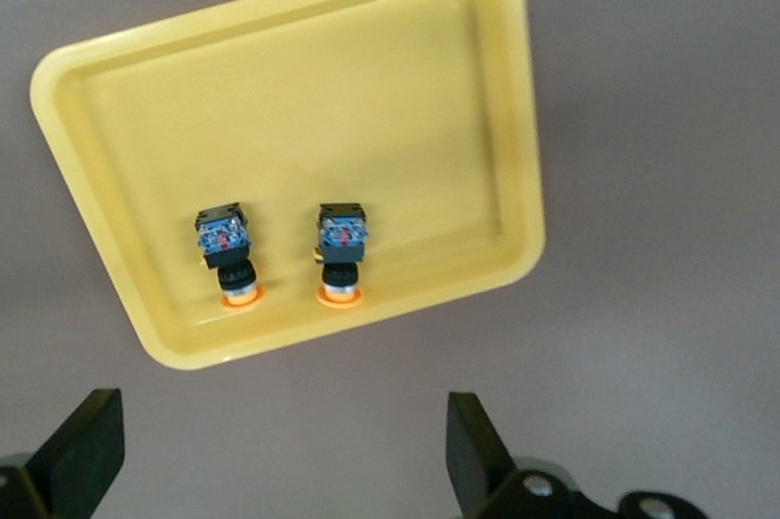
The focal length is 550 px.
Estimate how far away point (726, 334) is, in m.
0.541
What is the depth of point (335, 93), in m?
0.407
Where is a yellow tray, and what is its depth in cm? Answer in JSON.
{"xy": [373, 87], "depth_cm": 40.9}
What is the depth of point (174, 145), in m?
0.408
